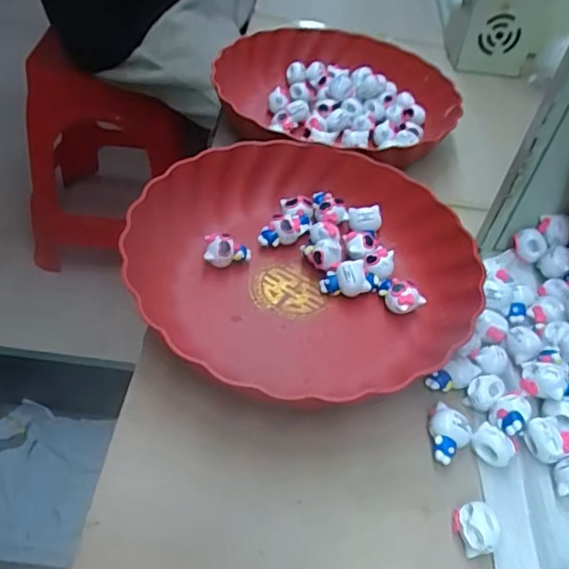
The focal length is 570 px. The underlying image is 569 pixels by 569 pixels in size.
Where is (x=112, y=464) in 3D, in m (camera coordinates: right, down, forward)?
(-0.096, 0.100, 0.318)

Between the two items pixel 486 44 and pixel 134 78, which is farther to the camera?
pixel 134 78

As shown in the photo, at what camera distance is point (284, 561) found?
11.57 inches

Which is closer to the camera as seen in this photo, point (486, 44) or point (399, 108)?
point (399, 108)

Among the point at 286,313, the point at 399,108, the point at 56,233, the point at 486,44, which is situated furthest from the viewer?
the point at 56,233

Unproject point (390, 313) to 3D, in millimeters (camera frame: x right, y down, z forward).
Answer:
(78, 21, 419)

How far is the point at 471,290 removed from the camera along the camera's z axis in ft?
1.29

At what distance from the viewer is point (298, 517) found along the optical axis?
0.31m

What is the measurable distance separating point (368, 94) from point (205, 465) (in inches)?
16.99

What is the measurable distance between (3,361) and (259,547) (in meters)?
0.87

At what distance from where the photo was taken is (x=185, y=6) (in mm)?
989

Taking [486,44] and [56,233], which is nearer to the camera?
[486,44]

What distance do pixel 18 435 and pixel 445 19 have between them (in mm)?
1003

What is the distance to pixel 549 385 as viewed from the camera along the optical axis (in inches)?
13.56

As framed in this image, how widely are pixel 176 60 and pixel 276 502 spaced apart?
826mm

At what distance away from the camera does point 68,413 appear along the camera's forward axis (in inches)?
43.29

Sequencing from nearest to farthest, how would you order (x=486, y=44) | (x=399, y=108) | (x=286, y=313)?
(x=286, y=313), (x=399, y=108), (x=486, y=44)

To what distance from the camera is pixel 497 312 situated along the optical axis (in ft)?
1.32

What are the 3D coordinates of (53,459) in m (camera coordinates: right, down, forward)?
(-0.433, 0.328, 1.069)

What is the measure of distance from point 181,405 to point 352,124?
13.96 inches

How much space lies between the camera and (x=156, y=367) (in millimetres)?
356

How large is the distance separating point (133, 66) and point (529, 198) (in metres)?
0.78

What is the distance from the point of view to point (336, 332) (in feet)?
1.34
